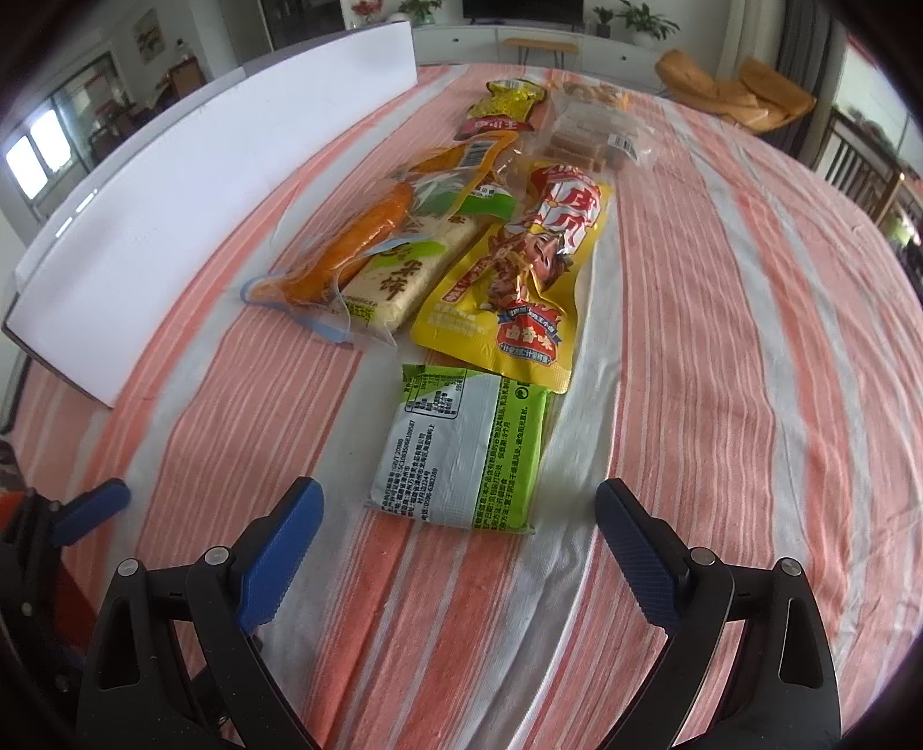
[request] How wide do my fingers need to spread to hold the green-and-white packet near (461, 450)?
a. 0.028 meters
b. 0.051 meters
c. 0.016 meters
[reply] b. 0.051 meters
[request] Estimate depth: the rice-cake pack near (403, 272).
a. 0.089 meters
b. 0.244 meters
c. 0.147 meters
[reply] c. 0.147 meters
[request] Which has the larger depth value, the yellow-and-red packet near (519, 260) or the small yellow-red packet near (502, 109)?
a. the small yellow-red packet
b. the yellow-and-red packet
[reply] a. the small yellow-red packet
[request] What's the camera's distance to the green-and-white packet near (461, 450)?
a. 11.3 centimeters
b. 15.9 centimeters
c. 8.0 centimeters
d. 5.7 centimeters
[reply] a. 11.3 centimeters
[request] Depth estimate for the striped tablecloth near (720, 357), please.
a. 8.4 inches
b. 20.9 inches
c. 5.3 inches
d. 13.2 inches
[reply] c. 5.3 inches
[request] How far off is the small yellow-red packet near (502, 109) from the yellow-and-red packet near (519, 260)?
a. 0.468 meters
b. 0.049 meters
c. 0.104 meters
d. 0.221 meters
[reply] d. 0.221 meters
